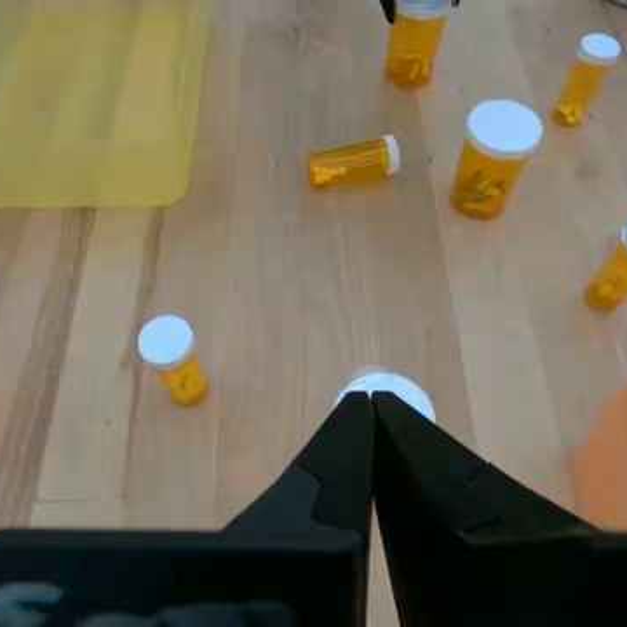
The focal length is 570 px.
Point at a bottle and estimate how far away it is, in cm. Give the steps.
Location: (363, 162)
Edges: (309, 175), (399, 153)
Size in pixels = sqrt((399 - 309)^2 + (175 - 153)^2) = 93 px
Actual size: about 6.3 cm
Depth = focal length * actual size / size in pixels = 570 * 6.3 / 93 = 38.6 cm
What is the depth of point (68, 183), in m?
0.363
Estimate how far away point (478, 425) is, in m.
0.310
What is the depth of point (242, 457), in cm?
30.2
